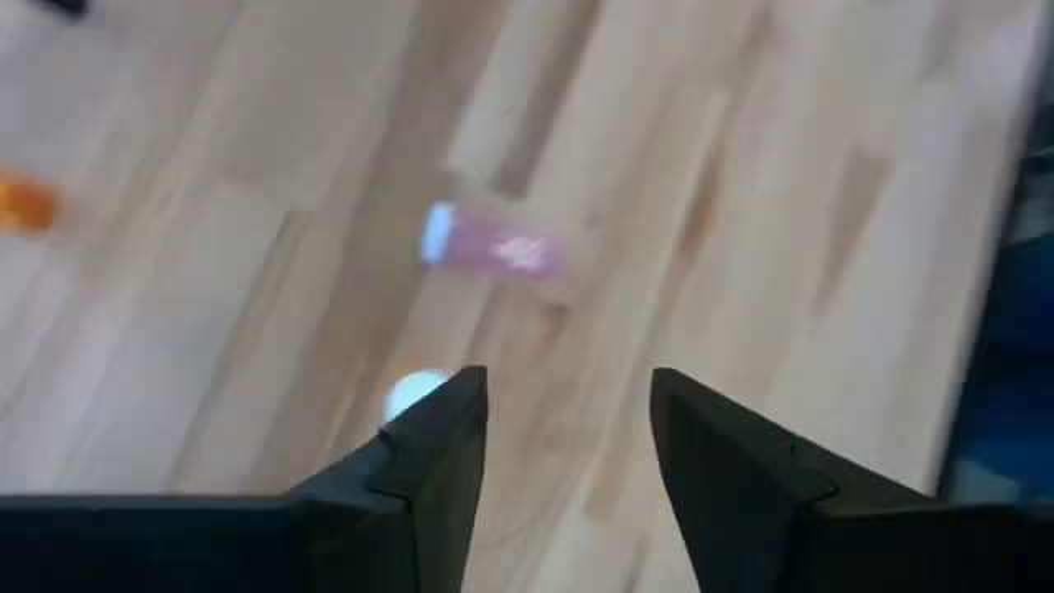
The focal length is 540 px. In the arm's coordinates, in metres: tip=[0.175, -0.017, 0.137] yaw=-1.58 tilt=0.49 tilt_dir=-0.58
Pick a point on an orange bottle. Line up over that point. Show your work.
Orange bottle: at (27, 196)
Where the gripper would land: (465, 358)
Gap right in the image ≈ -0.173 m
Gap up in the image ≈ 0.065 m
Image right, in the arm's axes = (cos(yaw), sin(yaw)) = (cos(-1.58), sin(-1.58)) = (-0.009, -1.000)
Image up, in the arm's axes = (-sin(yaw), cos(yaw)) = (1.000, -0.009)
Move = gap right × image right + gap up × image up = -0.173 × (-0.009, -1.000) + 0.065 × (1.000, -0.009) = (0.067, 0.172) m
New position = tip + move = (0.175, -0.017) + (0.067, 0.172) = (0.242, 0.155) m
Length of the move = √(0.067² + 0.172²) = 0.185 m
Lined up to begin with (within 0.02 m)? 0.185 ≥ 0.02, so no
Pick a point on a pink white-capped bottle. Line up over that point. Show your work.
Pink white-capped bottle: at (470, 241)
Where the gripper would land: (465, 358)
Gap right in the image ≈ 0.001 m
Gap up in the image ≈ 0.057 m
Image right, in the arm's axes = (cos(yaw), sin(yaw)) = (cos(-1.58), sin(-1.58)) = (-0.009, -1.000)
Image up, in the arm's axes = (-sin(yaw), cos(yaw)) = (1.000, -0.009)
Move = gap right × image right + gap up × image up = 0.001 × (-0.009, -1.000) + 0.057 × (1.000, -0.009) = (0.057, -0.002) m
New position = tip + move = (0.175, -0.017) + (0.057, -0.002) = (0.232, -0.019) m
Length of the move = √(0.057² + (-0.002)²) = 0.057 m
Lined up to begin with (within 0.02 m)? 0.057 ≥ 0.02, so no
